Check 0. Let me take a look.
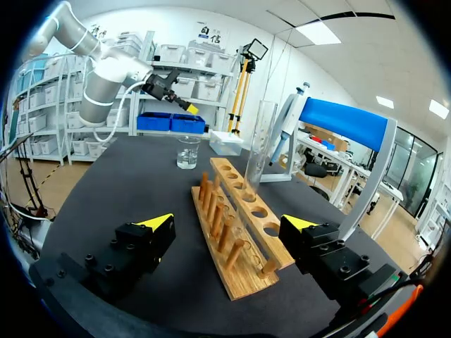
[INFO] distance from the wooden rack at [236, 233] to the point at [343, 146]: 143.0 in
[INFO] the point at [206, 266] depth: 6.5 in
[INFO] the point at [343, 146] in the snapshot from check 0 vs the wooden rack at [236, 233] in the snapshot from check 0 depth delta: 96.1 in
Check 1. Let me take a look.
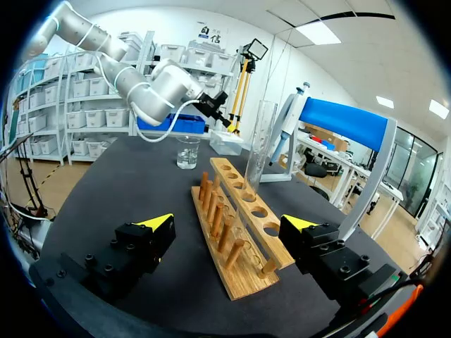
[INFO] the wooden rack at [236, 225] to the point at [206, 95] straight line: 17.1 in
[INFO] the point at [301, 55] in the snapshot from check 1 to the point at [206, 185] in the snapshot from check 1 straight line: 141.7 in
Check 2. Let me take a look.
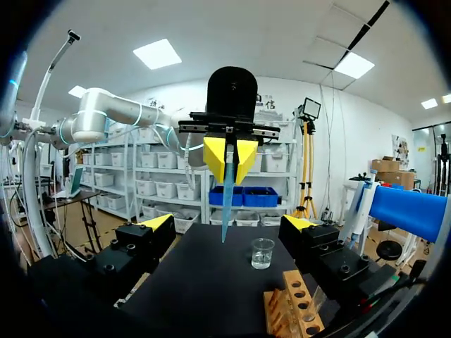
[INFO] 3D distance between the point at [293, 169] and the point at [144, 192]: 89.4 in
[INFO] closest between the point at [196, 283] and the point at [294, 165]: the point at [196, 283]
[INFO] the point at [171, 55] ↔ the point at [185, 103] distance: 38.1 in
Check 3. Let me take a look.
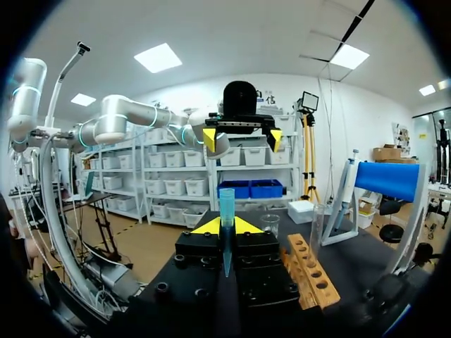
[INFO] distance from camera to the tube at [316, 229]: 7.7 in
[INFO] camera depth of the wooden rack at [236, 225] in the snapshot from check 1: 8.7 in
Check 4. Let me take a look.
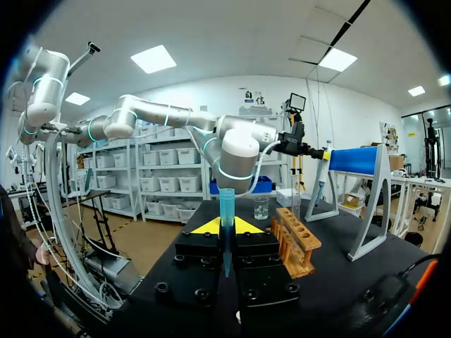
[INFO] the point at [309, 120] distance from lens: 96.9 in
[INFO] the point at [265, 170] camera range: 99.6 in
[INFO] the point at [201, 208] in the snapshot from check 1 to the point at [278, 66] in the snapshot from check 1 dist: 119.2 in
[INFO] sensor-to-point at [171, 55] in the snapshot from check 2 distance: 63.9 in
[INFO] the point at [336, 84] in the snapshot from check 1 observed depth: 117.4 in
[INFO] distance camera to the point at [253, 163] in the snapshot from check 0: 6.8 in
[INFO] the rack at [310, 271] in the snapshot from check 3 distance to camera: 7.2 in
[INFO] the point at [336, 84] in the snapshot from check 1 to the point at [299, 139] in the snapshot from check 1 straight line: 121.7 in
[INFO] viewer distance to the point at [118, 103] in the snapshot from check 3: 16.1 in
